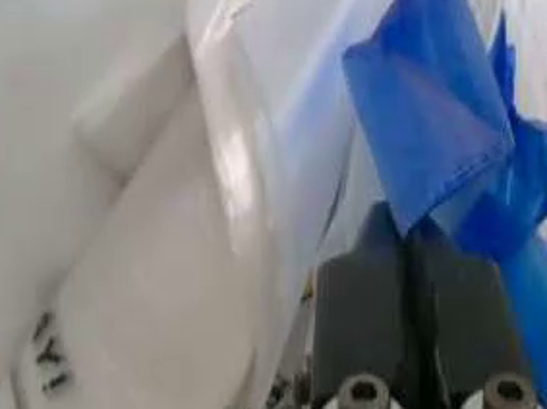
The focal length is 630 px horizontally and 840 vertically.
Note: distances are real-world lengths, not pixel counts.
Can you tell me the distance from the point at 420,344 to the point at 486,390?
0.064 ft

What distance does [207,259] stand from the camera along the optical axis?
27.7 cm

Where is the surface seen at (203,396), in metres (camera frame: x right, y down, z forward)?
(-0.028, 0.061, 0.267)

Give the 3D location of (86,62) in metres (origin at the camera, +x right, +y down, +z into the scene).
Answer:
(-0.077, -0.044, 0.275)

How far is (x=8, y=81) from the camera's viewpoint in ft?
0.86

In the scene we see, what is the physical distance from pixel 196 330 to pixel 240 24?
0.325 feet

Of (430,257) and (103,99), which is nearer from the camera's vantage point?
(430,257)

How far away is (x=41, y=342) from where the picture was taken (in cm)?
32.1

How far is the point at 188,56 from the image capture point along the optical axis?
300 mm

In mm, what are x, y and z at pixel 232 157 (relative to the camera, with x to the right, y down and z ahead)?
(-14, -13, 238)

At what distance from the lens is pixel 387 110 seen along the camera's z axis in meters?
0.14

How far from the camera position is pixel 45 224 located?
0.999ft

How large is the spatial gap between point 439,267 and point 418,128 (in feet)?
0.10

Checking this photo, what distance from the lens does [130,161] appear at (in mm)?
312

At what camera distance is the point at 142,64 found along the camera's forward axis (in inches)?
11.43

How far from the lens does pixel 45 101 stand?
0.898ft

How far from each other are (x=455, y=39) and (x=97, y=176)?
0.671ft

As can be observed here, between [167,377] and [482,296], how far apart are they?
198mm

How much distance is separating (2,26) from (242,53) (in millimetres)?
89

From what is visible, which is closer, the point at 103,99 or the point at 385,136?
the point at 385,136
